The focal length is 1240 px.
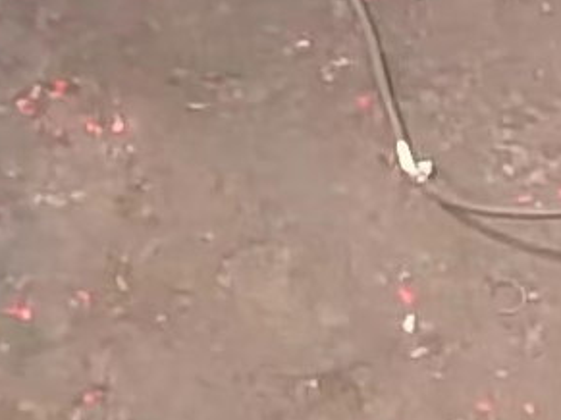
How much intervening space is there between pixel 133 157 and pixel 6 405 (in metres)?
0.206

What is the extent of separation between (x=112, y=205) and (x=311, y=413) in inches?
8.22

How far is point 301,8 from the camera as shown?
1.028 m

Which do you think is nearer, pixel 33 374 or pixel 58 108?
pixel 33 374

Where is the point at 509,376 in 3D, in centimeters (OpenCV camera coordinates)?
(15.5, 11.2, 84.1)

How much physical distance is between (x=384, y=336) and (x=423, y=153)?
0.521ft

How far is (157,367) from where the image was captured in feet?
2.722

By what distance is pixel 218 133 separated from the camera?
93.5cm

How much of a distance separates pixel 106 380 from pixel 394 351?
194 millimetres

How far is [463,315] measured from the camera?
34.03 inches

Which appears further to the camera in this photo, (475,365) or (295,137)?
(295,137)

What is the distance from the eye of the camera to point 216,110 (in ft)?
3.132

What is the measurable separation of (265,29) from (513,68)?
0.205 metres

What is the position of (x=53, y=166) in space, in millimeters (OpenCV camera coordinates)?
(-167, -32, 912)

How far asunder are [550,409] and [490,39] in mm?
327

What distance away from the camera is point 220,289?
34.00 inches

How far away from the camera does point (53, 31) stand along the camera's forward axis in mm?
1000

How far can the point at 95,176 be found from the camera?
2.964 ft

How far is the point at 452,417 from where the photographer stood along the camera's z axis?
2.695 ft

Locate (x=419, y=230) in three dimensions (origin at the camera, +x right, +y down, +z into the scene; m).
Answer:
(0.100, 0.014, 0.895)

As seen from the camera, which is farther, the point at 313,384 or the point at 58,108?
the point at 58,108
